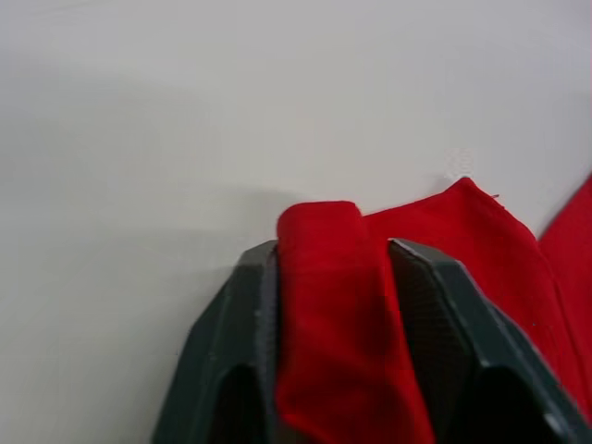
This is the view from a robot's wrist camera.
Q1. please estimate depth for pixel [346, 310]
A1. 82 millimeters

Q2. If I'm looking through this camera, how far away is pixel [250, 306]?
A2. 65 millimeters

Q3. Checking: how far is pixel [209, 221] from my camera right now?
A3. 106 millimeters

